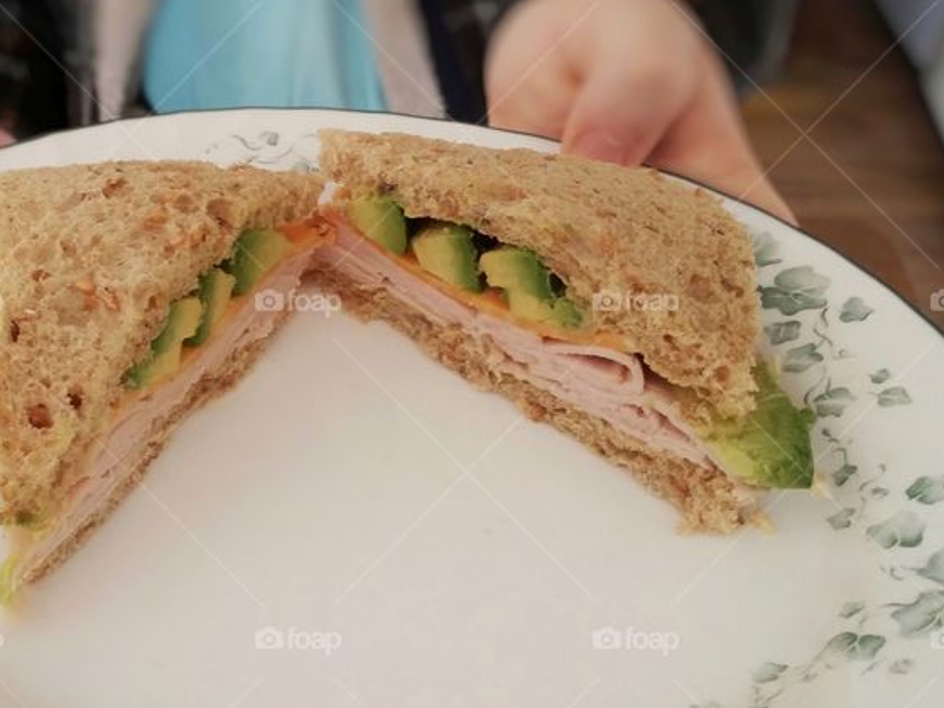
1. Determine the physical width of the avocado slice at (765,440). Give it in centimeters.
about 2.3 centimeters
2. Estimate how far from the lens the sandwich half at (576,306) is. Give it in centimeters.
about 31.7 centimeters
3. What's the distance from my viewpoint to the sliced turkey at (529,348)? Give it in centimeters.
about 33.1 centimeters
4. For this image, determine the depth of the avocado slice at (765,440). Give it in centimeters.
about 30.0 centimeters
